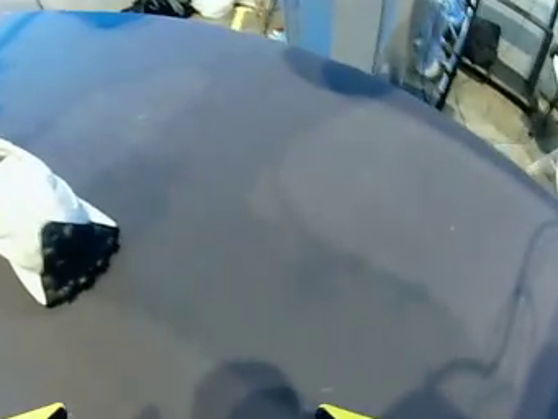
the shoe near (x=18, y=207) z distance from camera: 17.7 cm
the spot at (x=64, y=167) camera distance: 31.1 cm
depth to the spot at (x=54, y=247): 19.2 cm
